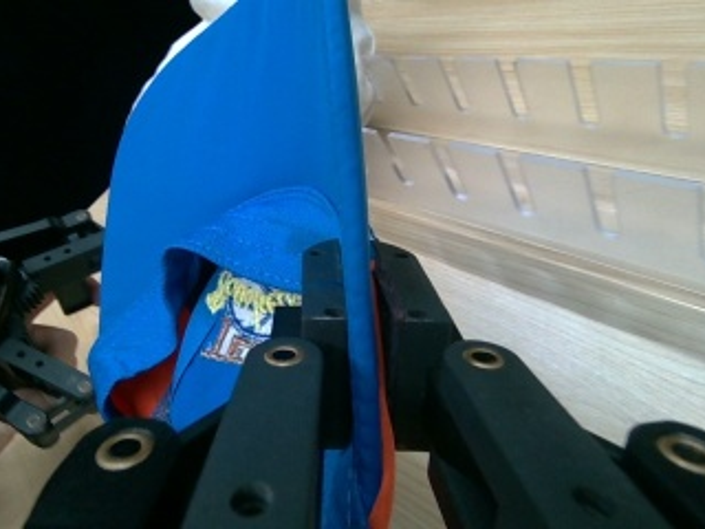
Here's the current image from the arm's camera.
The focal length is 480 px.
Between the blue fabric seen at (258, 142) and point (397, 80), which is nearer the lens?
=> the blue fabric seen at (258, 142)
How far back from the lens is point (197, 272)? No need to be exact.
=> about 17 cm
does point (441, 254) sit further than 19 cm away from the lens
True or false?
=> true
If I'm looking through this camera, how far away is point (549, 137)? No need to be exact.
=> about 30 cm
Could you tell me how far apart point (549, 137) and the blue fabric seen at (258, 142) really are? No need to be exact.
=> about 21 cm
